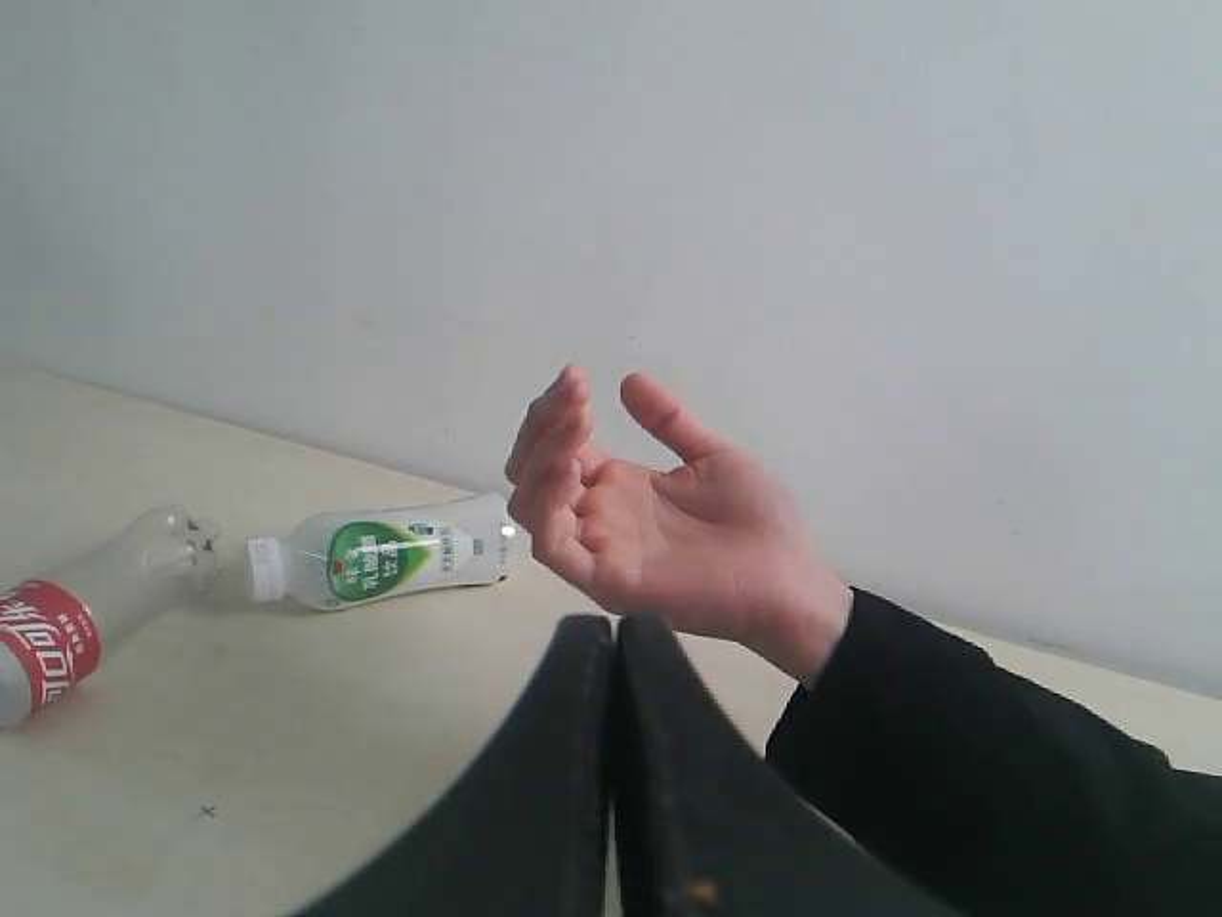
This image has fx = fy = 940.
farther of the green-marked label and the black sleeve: the green-marked label
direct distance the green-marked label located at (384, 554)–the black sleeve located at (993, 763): 17 inches
